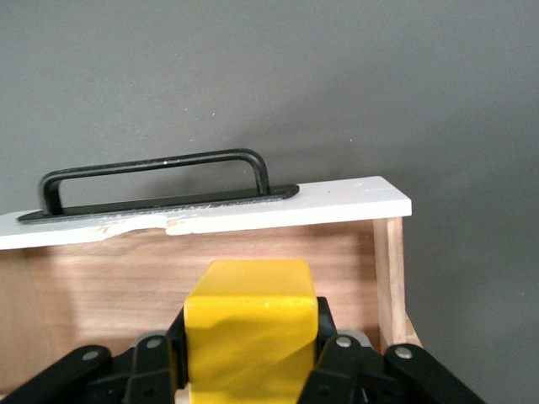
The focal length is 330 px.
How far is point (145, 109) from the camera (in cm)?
36.1
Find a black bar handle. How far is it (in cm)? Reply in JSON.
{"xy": [49, 184], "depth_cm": 22.9}
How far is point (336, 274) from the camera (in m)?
0.267
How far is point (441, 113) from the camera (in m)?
0.338
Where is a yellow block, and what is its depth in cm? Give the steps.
Position in the image: (251, 310)
Edges: (186, 332), (317, 332)
Span in pixels = 317 - 186 = 131 px
Physical span ≈ 4.9 cm
Distance from the camera = focal length * physical span / span in pixels = 330 * 4.9 / 131 = 12.3 cm
